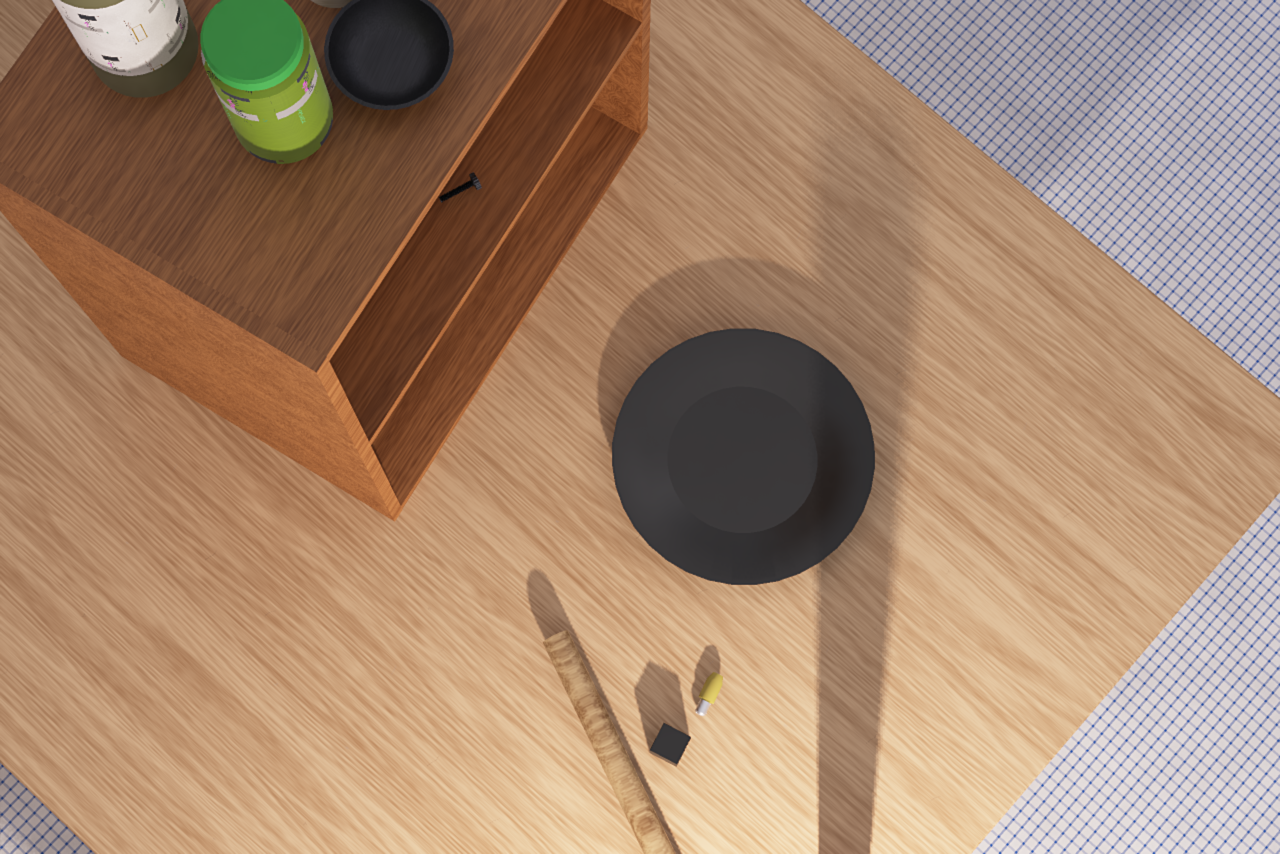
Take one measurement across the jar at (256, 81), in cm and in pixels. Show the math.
True span ≈ 6.7 cm
Edges: (217, 95), (316, 61)
Span in the image = √((316 - 217)² + (95 - 61)²) = 105 px
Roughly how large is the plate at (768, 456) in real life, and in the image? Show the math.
True span ≈ 23.6 cm
Edges: (612, 456), (874, 456)
Span in the image = 874 - 612 = 262 px
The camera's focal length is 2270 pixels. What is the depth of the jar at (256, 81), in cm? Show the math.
Depth = focal length · true span / span in the image = 2270 · 6.7 / 105 = 144.8 cm
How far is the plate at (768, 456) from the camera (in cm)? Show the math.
Depth = focal length · true span / span in the image = 2270 · 23.6 / 262 = 204.5 cm
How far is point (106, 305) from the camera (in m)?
1.818
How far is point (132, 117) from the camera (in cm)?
156.7
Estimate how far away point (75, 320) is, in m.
2.084
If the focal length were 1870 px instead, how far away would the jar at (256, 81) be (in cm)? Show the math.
Depth = focal length · true span / span in the image = 1870 · 6.7 / 105 = 119.3 cm
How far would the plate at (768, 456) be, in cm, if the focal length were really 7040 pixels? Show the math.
Depth = focal length · true span / span in the image = 7040 · 23.6 / 262 = 634.1 cm
